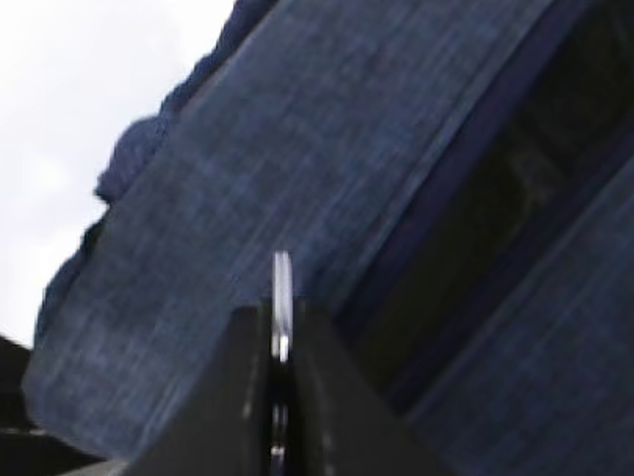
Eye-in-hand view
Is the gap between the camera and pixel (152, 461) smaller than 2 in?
No
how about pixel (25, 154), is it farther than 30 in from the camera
No
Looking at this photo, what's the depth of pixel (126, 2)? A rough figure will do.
Pixel (126, 2) is at a depth of 15 in.
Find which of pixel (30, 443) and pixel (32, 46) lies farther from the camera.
Between pixel (30, 443) and pixel (32, 46), the more distant from the lens is pixel (32, 46).
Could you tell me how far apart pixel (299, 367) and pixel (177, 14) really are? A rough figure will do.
The real-world distance between pixel (299, 367) and pixel (177, 14) is approximately 13 in.
